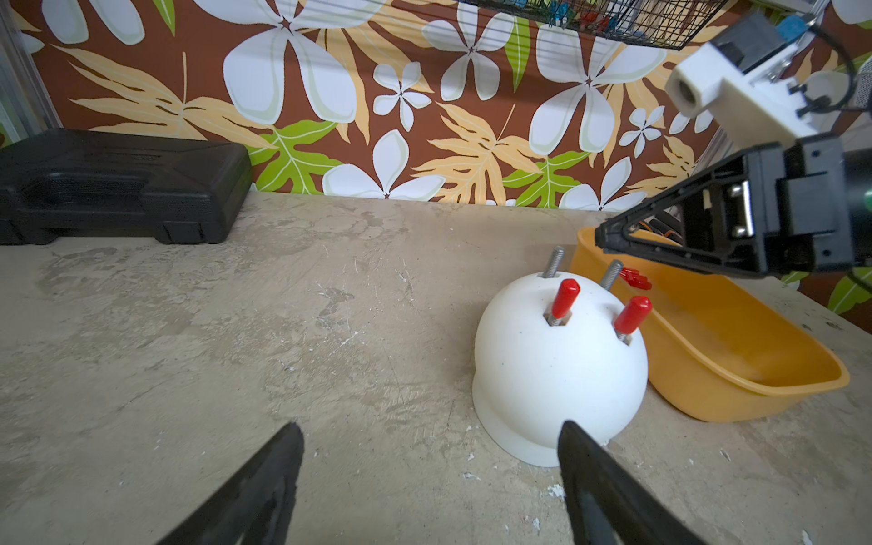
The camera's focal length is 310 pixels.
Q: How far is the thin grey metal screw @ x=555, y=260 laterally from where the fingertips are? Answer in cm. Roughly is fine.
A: The left/right displacement of the thin grey metal screw @ x=555, y=260 relative to the tool tip is 9 centimeters to the right.
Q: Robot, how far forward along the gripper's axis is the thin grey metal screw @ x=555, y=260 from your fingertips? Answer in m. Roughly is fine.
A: Along the tool axis, the thin grey metal screw @ x=555, y=260 sits beyond the tool tip by 0.14 meters.
